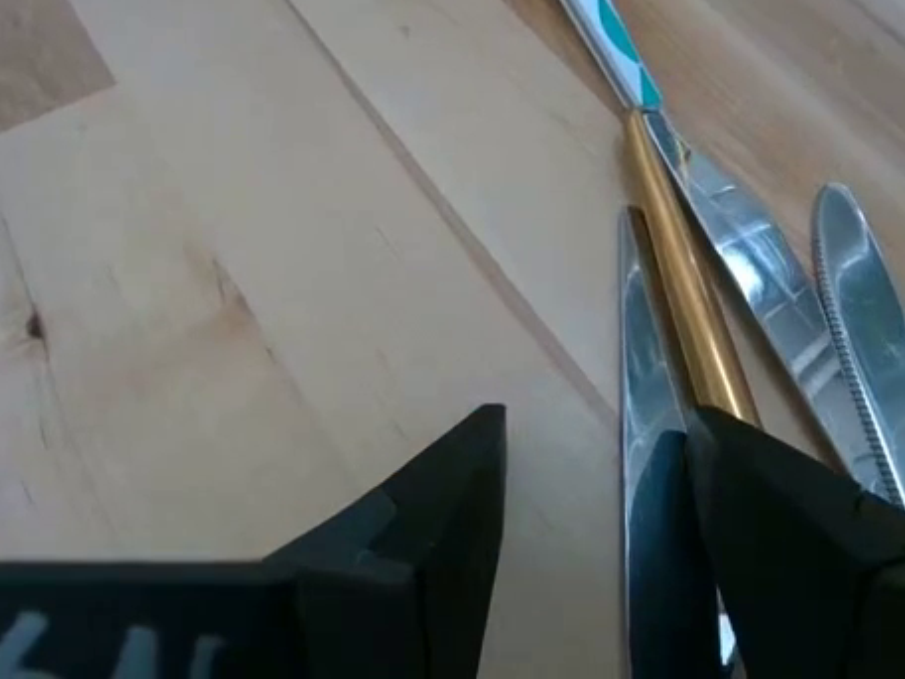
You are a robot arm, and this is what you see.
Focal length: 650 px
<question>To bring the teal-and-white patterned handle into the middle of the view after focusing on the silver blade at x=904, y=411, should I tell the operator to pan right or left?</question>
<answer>Left.</answer>
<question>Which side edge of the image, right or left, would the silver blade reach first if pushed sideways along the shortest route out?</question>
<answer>Right.</answer>
